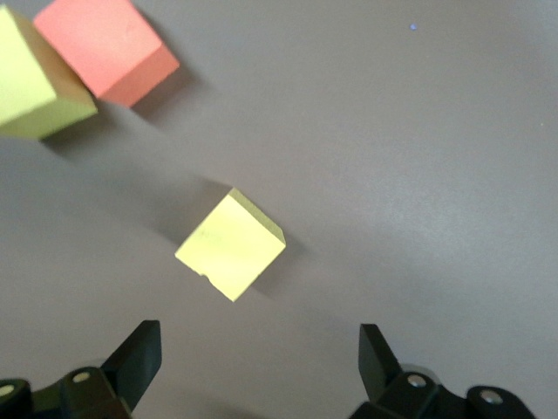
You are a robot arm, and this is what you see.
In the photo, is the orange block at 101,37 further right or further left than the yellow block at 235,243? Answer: left
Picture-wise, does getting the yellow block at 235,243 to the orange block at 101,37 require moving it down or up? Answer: up
